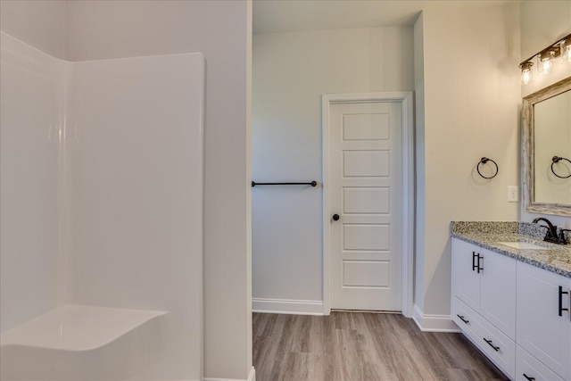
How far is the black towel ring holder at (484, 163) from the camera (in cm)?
208.2
